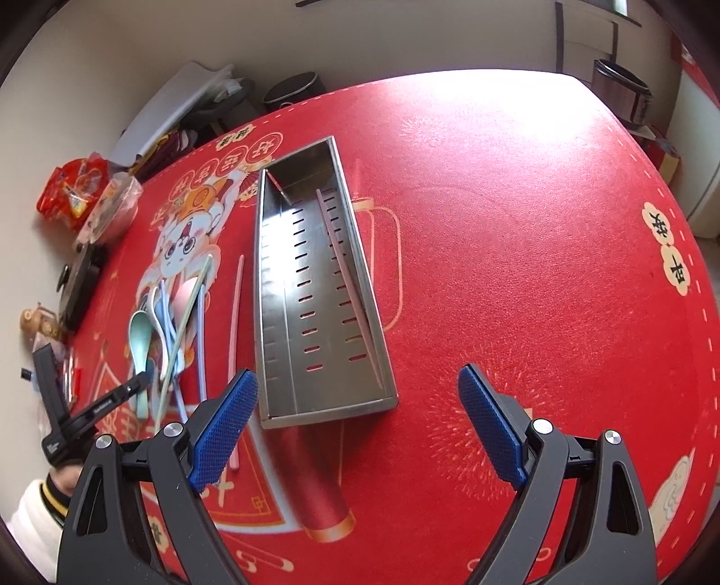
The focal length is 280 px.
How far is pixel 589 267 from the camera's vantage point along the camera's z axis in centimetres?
17.3

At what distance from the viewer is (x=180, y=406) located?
24.1 cm

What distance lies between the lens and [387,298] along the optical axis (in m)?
0.223

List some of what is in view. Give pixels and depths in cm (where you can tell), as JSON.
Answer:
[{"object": "red printed mat", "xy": [517, 224], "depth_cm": 21.0}, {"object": "steel utensil tray", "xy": [314, 292], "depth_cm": 24.5}, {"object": "pot", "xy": [620, 95]}]

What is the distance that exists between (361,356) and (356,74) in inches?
47.01

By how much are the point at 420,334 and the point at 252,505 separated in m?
0.210

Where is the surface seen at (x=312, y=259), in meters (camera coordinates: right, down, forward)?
(-0.041, -0.037, 0.260)

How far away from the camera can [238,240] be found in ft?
1.024

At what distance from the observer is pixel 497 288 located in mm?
196

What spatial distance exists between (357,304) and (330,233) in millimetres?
82

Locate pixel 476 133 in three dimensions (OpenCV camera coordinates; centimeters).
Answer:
(14.5, -19.8, 26.7)

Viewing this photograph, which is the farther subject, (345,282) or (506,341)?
(345,282)

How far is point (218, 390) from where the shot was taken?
0.782 ft

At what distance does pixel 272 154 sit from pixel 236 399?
0.390 metres

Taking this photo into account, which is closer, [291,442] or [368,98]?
[291,442]

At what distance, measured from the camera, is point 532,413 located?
0.502ft

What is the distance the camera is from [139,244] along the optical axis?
1.415 ft

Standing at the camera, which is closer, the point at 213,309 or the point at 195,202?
the point at 213,309
